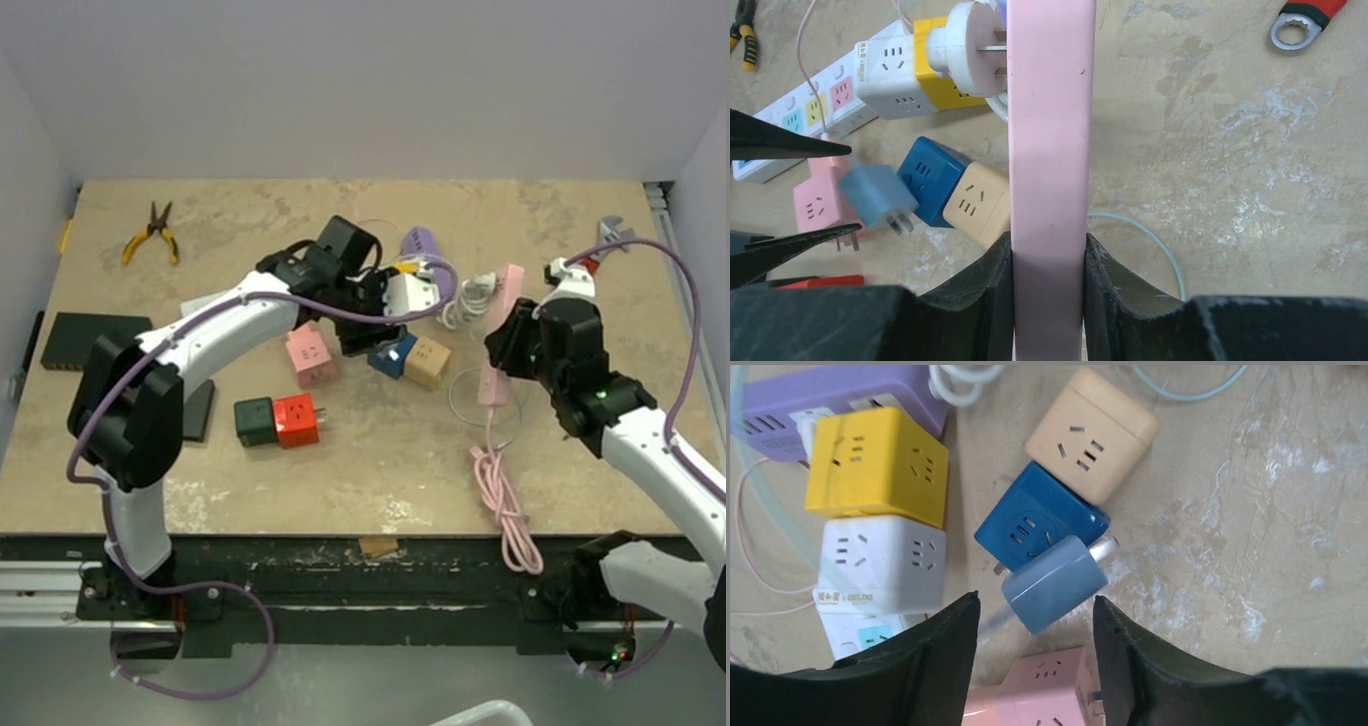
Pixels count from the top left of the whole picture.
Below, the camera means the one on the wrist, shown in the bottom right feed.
Question: left/right distance from the fingertips to the dark blue cube socket at (1034,526)
Answer: left: 0.003 m

Question: How far across, left or right, is the pale blue plug at (1053,583) from the jaws?
Answer: right: 0.008 m

Question: Let me know the depth of the pale blue plug at (1053,583).
Answer: 0.145 m

